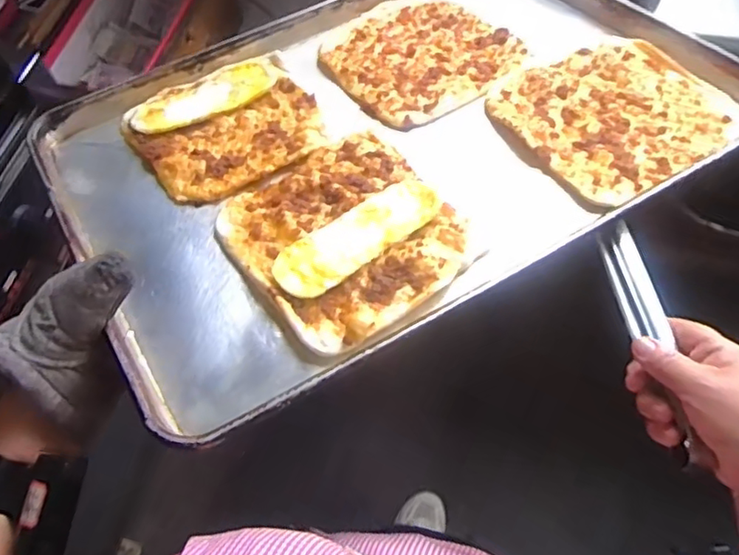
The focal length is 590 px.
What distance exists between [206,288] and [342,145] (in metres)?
0.186

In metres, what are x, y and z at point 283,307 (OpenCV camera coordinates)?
(-0.065, 0.022, 0.437)

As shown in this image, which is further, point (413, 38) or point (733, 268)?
point (733, 268)

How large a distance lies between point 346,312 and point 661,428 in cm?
23.0

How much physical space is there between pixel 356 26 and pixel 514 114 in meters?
0.217

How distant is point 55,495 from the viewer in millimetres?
384

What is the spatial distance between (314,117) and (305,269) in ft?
0.638

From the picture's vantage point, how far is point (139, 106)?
1.900 ft

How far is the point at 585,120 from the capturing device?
0.562 meters

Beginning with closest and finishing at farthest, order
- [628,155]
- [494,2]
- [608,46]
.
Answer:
[628,155] < [608,46] < [494,2]

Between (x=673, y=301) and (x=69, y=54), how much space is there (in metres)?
1.295

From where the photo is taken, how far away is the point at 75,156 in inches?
22.17

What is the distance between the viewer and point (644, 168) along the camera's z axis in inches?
20.71

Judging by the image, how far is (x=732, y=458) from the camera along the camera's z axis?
388mm

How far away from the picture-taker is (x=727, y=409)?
1.273 feet

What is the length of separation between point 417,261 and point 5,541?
0.355 metres

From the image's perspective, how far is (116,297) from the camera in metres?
0.406

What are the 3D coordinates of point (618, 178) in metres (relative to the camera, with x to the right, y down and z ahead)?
(0.206, -0.082, 0.519)

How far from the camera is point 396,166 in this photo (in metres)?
0.530

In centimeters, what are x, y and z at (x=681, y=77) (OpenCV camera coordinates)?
(29.3, -19.0, 59.7)

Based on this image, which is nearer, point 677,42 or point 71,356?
point 71,356

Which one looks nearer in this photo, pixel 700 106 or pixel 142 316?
pixel 142 316

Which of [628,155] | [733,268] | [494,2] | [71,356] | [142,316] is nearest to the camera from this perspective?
[71,356]
